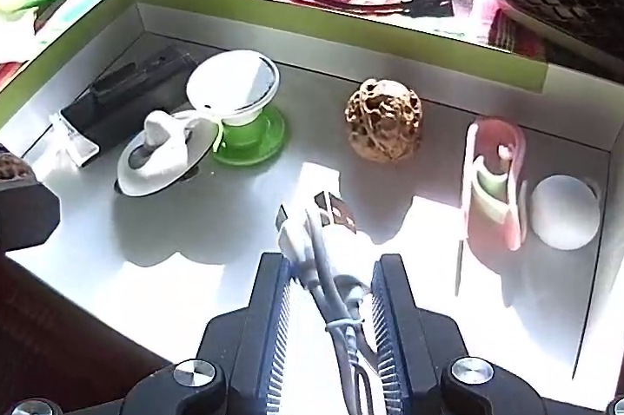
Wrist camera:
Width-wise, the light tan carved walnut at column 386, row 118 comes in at 27 millimetres.
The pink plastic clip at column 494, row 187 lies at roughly 173 millimetres from the camera.
